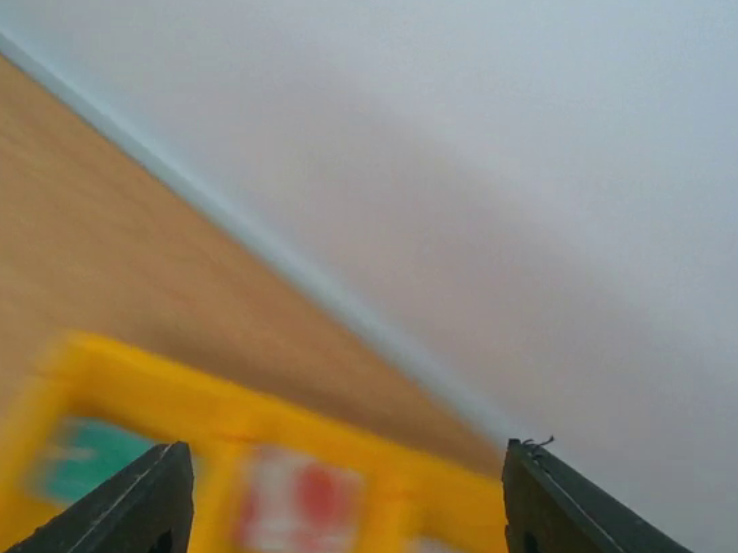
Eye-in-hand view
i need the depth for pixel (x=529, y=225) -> roughly 41.3 centimetres
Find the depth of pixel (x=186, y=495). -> roughly 9.5 centimetres
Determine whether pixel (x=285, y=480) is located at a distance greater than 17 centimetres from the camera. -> yes
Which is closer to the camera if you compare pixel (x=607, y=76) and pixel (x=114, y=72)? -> pixel (x=607, y=76)
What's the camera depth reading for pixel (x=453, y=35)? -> roughly 35.3 centimetres
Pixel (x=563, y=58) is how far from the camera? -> roughly 33.4 centimetres
